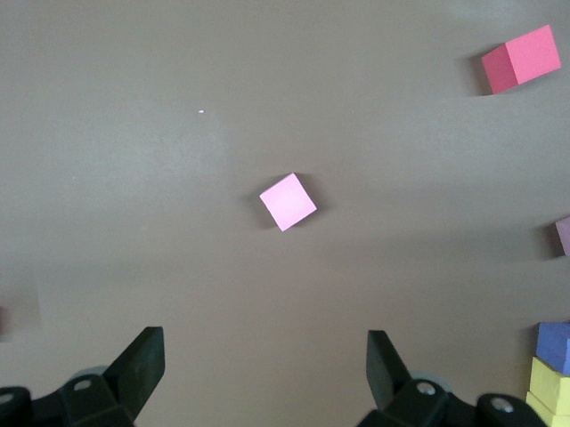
Going by depth from the camera, is the surface at x=298, y=108 the nearer one relative to the surface at x=422, y=403? No.
From where this photo was taken, how far away is the surface at x=234, y=227? 56.2 cm.
From this vantage point, how far off is the surface at x=401, y=120? The depth is 53.6 cm.
Along the viewing direction, how far away is the surface at x=261, y=158? I'd say 54.7 cm.
Find the distance between the surface at x=56, y=273 and the camera. The surface at x=56, y=273 sits about 57.8 cm away.
Give me the range from the camera to the surface at x=97, y=98. Approximately 53.7 cm.
